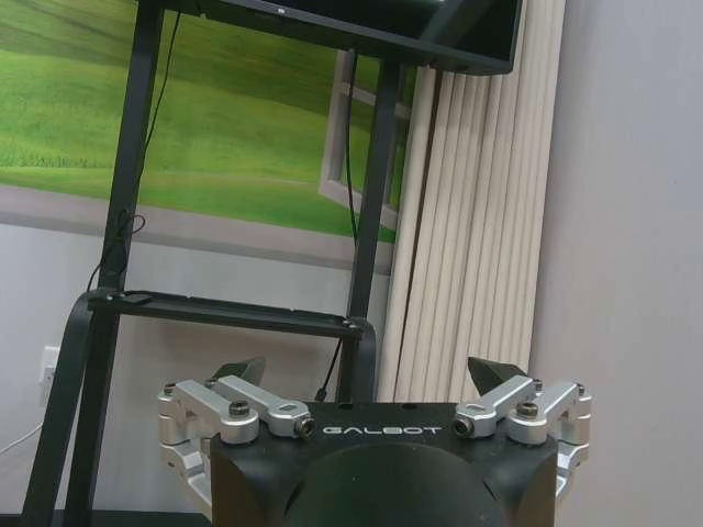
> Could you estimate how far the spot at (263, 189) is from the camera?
Roughly 1050 millimetres from the viewpoint.
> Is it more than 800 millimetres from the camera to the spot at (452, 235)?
Yes.
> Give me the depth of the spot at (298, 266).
It's about 1077 millimetres away.
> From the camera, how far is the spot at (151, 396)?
994 millimetres from the camera.
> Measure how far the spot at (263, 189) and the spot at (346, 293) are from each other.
Estimated: 334 millimetres.
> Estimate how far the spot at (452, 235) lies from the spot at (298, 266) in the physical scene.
roughly 381 millimetres
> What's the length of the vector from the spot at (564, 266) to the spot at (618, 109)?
Approximately 364 millimetres.
